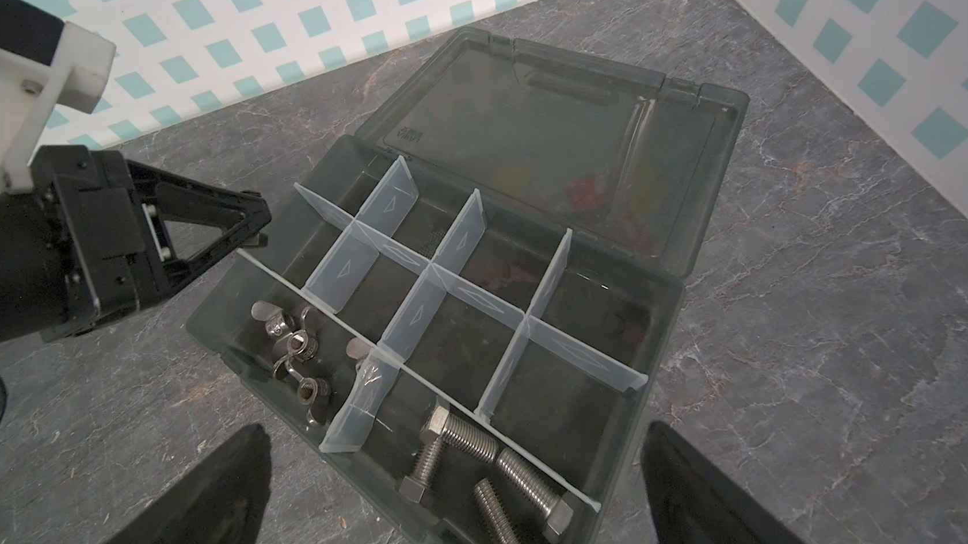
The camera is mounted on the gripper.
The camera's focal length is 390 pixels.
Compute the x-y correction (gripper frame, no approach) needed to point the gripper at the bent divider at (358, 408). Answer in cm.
left 6.0 centimeters, then down 11.7 centimeters
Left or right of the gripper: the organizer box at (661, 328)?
right
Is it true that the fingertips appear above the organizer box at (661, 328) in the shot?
no
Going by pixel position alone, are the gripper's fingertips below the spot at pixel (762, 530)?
no
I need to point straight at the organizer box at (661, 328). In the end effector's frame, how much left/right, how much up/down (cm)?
right 13.1 centimeters, then down 7.3 centimeters
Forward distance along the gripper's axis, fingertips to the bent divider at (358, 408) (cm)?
approx. 11.1 centimeters
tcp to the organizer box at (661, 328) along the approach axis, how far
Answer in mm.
approx. 128 millimeters
